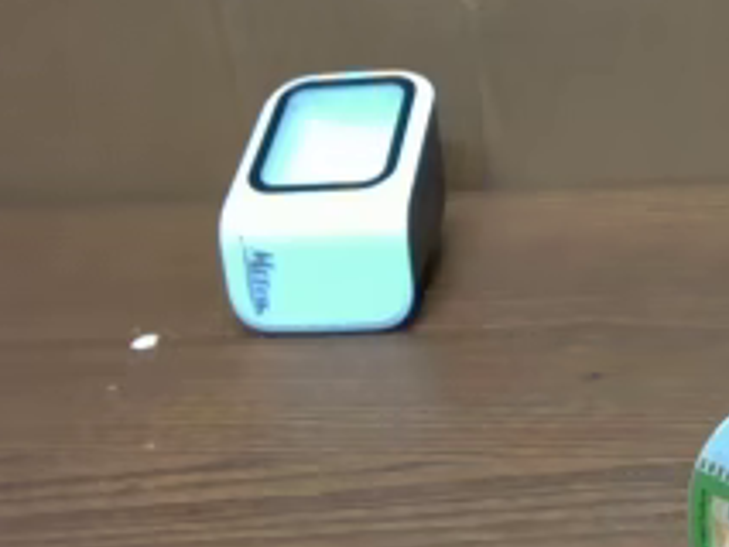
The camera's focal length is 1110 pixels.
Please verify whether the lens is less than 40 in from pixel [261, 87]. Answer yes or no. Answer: yes
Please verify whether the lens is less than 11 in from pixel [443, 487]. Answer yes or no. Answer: no
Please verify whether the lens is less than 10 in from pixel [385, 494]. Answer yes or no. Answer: no
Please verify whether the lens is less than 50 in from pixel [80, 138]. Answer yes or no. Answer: yes
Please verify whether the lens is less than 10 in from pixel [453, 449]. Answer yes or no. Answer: no
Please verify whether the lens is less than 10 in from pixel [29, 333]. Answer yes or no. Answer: no
